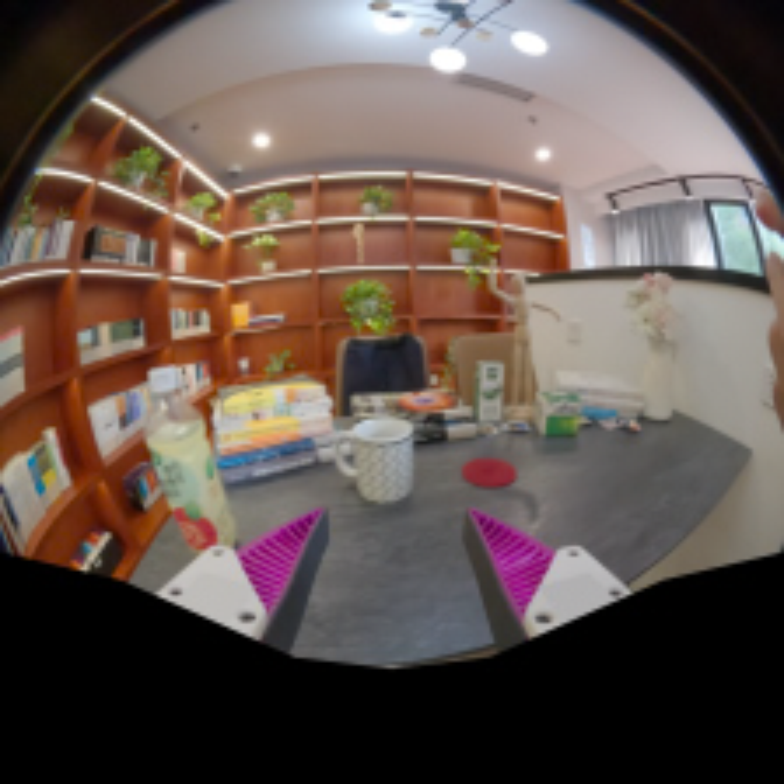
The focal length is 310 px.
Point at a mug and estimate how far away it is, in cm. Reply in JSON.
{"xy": [383, 449], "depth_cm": 36.7}
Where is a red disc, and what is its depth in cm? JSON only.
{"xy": [488, 470], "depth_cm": 45.4}
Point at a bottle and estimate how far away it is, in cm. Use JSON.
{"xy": [183, 460], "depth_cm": 22.3}
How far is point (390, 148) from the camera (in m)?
1.954
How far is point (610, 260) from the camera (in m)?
2.464
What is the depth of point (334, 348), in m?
2.620
